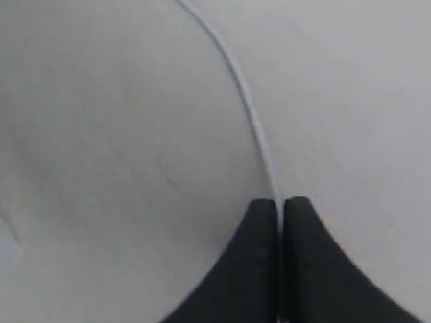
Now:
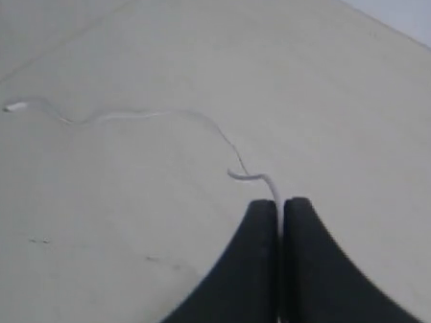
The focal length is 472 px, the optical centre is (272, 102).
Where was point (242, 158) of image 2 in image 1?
out of view
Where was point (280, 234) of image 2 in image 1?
on the gripper
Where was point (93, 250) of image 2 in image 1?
out of view
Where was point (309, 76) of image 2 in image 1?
out of view
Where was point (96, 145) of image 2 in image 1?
out of view
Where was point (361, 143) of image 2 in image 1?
out of view
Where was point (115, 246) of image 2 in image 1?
out of view
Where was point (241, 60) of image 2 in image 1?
out of view
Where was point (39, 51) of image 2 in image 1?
out of view
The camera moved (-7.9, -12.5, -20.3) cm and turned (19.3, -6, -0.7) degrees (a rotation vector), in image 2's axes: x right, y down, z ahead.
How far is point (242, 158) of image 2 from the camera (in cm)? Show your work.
Match in image 1: out of view, so can't triangulate
Depth by eye ≈ 48.0 cm
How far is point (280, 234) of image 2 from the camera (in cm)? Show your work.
Match in image 1: it moves with the camera, so can't triangulate
Depth by eye ≈ 10.3 cm
